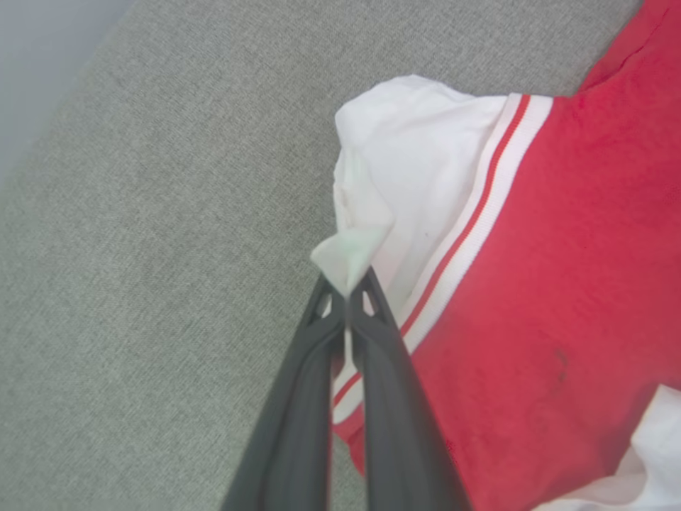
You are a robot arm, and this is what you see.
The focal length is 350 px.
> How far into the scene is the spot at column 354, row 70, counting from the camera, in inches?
6.4 in
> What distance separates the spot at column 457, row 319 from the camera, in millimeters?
150 mm
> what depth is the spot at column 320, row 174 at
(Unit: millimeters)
163 mm
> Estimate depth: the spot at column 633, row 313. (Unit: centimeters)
14.3 cm
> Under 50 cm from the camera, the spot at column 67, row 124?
yes
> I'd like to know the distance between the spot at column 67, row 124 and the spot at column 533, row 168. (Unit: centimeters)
24.1 cm
